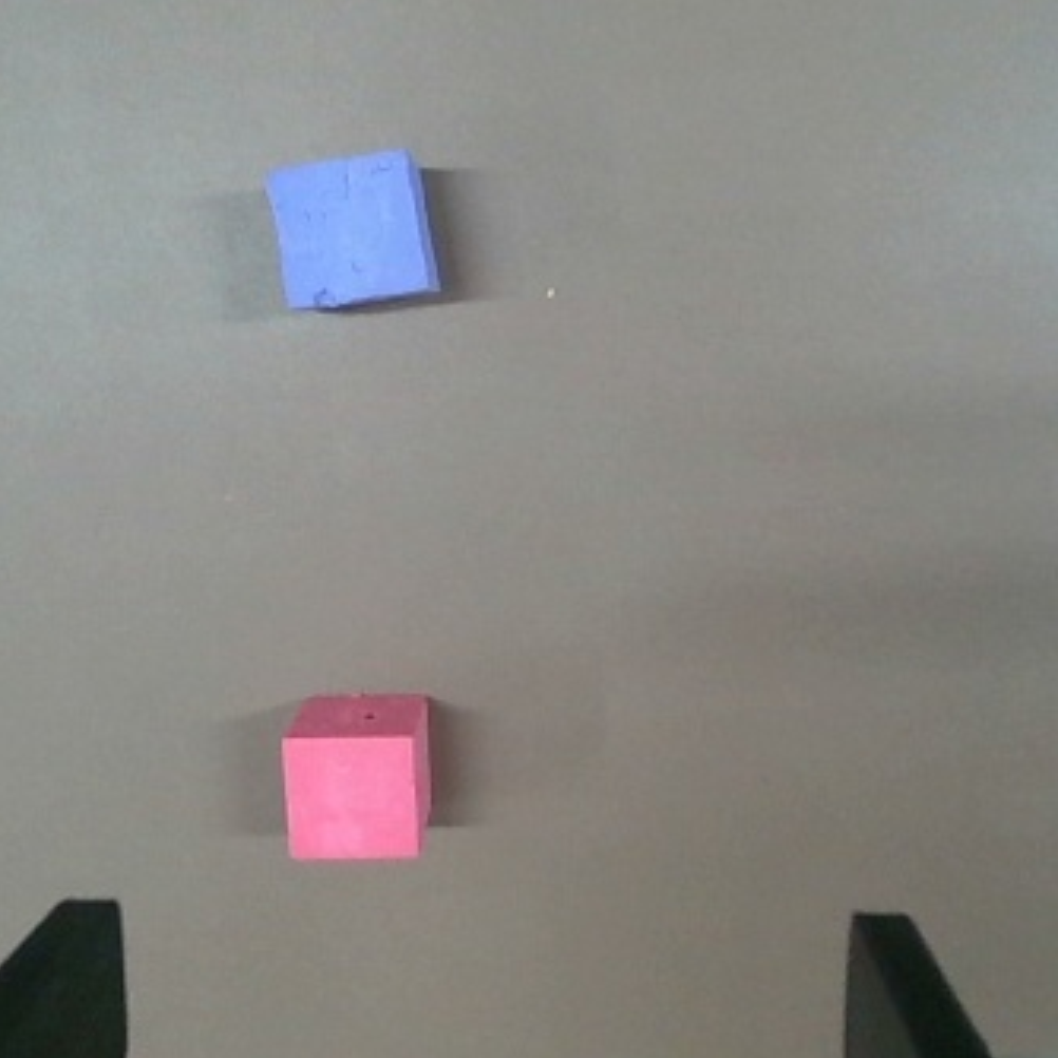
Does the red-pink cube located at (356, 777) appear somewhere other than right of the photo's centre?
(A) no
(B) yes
B
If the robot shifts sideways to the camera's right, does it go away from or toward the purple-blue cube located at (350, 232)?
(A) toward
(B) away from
B
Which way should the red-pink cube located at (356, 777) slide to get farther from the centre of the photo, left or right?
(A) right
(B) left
B
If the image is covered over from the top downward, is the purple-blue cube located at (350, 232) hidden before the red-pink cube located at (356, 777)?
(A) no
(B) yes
B
